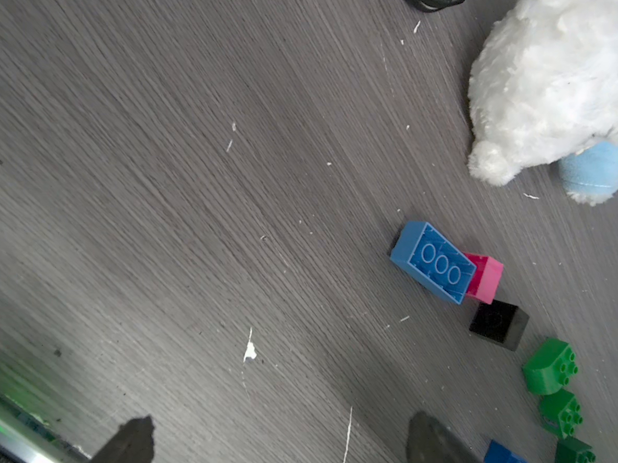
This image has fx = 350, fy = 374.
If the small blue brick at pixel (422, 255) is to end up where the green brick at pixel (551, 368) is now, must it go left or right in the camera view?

Right.

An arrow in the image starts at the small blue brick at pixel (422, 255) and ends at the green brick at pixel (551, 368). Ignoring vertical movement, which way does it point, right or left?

Right.

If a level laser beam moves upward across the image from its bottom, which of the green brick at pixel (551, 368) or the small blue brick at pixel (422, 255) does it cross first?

The green brick.

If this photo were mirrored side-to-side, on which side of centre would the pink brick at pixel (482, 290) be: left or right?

Left.

